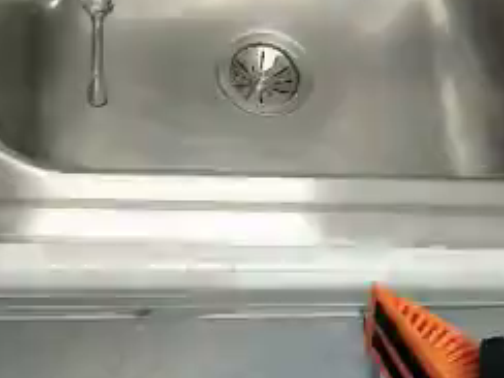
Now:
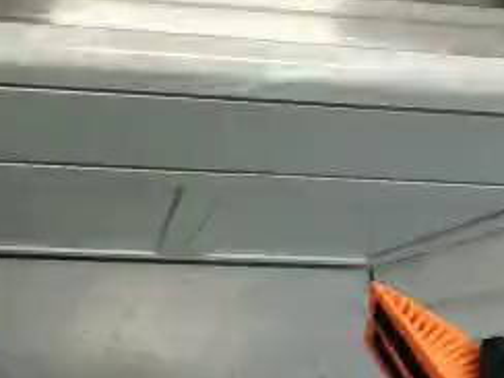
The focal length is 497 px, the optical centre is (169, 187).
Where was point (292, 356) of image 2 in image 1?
out of view
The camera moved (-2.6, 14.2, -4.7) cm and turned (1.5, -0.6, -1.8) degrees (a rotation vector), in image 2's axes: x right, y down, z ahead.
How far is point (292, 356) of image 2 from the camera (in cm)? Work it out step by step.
In image 1: out of view, so can't triangulate
Depth ≈ 108.0 cm
